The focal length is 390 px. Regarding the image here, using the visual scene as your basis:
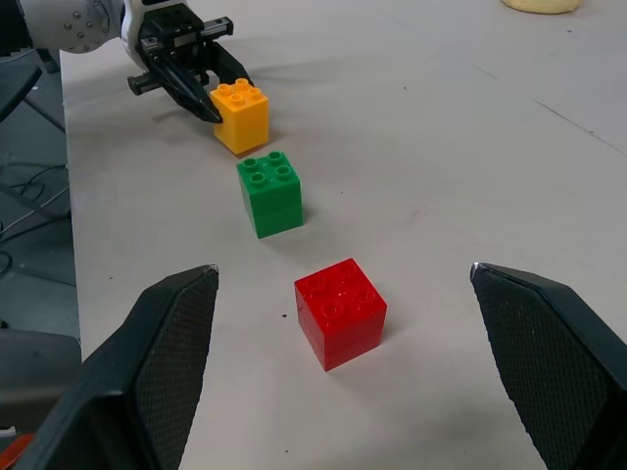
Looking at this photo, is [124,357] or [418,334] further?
[418,334]

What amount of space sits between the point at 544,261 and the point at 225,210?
0.191 meters

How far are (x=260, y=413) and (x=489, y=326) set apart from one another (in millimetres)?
111

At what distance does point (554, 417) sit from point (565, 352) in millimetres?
13

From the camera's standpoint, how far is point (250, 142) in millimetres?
285

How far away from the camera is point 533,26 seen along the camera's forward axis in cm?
44.6

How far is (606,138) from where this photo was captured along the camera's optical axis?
288mm

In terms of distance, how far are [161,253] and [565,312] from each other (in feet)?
0.691

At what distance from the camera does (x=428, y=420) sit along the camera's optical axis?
15.7cm

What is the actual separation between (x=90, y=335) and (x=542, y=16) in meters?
0.577

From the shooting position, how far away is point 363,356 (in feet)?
0.595

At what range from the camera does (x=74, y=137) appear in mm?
318

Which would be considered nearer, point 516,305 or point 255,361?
point 516,305

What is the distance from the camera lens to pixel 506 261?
213 millimetres

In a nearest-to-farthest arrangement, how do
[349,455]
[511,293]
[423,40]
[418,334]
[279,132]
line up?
1. [511,293]
2. [349,455]
3. [418,334]
4. [279,132]
5. [423,40]

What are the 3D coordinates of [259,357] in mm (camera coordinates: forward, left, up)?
(183, 24, -58)

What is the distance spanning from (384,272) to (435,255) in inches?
1.26

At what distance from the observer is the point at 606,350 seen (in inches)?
2.42

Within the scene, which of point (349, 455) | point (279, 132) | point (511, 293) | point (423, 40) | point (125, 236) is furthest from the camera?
point (423, 40)

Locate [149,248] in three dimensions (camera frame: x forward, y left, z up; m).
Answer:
(0.234, 0.097, -0.008)

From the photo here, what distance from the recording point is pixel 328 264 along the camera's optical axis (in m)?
0.220

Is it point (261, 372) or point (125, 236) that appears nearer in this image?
point (261, 372)

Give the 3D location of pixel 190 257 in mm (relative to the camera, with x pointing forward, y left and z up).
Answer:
(228, 70, -13)
